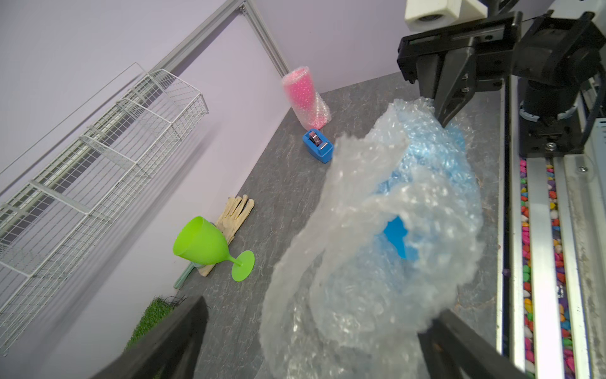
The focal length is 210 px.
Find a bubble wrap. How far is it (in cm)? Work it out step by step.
Location: (310, 108)
Opposite edges: (292, 107), (318, 94)
Span in pixels = √((318 - 292)² + (107 - 94)²) = 29 px
Actual span ≈ 9.3 cm
Depth = focal length × actual span / span in pixels = 210 × 9.3 / 29 = 67.3 cm
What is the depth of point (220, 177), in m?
0.768
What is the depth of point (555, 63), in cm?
27.9
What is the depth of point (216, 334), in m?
0.472
